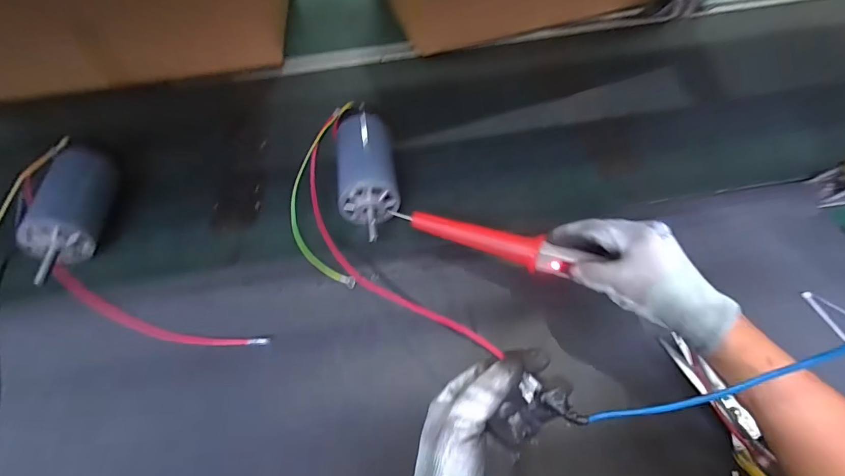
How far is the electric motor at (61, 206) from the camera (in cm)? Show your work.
Edges: (99, 152), (33, 283)
Physical size ≈ 18.5 cm
Size in pixels = √((99 − 33)² + (283 − 152)²) = 147 px
Focal length ≈ 410 px
Depth = focal length × physical size / size in pixels = 410 × 18.5 / 147 = 51.6 cm
